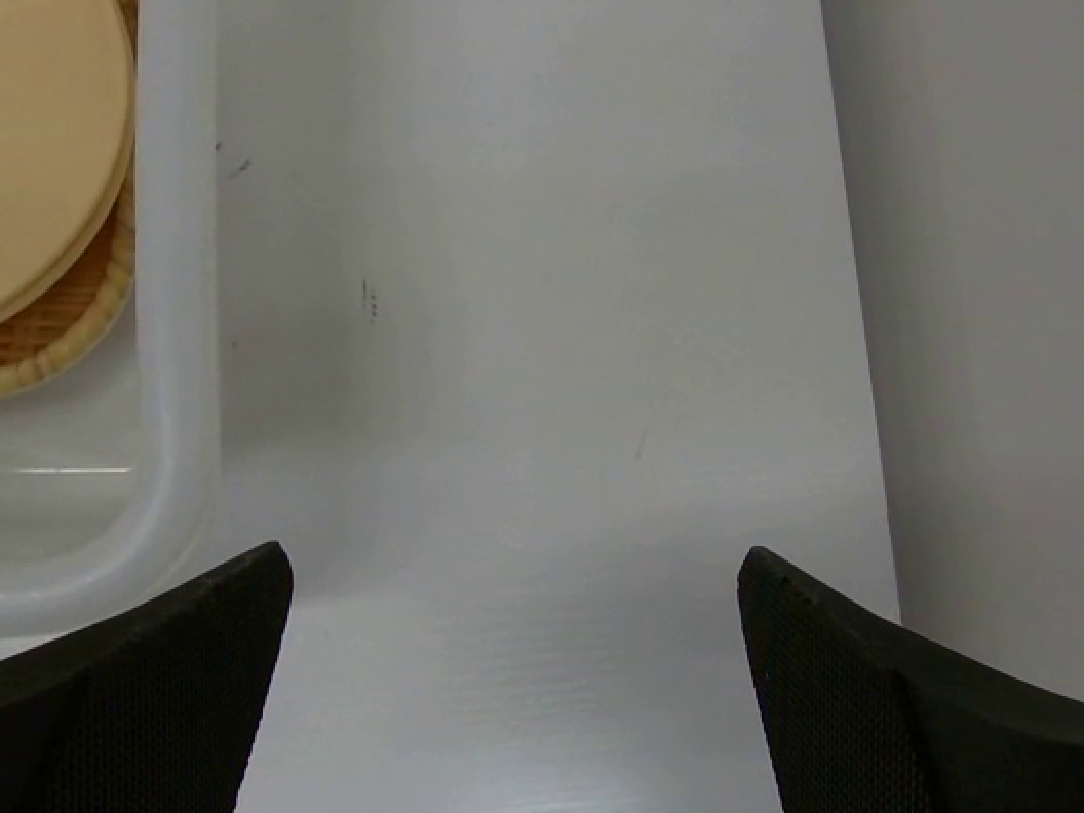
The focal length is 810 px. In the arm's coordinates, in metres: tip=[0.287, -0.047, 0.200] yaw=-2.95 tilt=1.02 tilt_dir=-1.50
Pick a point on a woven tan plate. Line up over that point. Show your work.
Woven tan plate: pixel (62, 327)
Spot straight below the gripper: (445, 567)
Offset right in the picture: about -0.141 m
Offset up in the picture: about 0.085 m
Picture right, in the arm's axes = (cos(yaw), sin(yaw)) = (cos(-2.95), sin(-2.95)) = (-0.982, -0.190)
Picture up, in the arm's axes = (-sin(yaw), cos(yaw)) = (0.190, -0.982)
Move = offset right * picture right + offset up * picture up = -0.141 * (-0.982, -0.190) + 0.085 * (0.190, -0.982) = (0.155, -0.057) m
New position = tip + move = (0.287, -0.047) + (0.155, -0.057) = (0.442, -0.104) m
Length of the move = sqrt(0.155^2 + (-0.057)^2) = 0.165 m
Lined up before the move (within 0.02 m)? 0.165 >= 0.02, so no
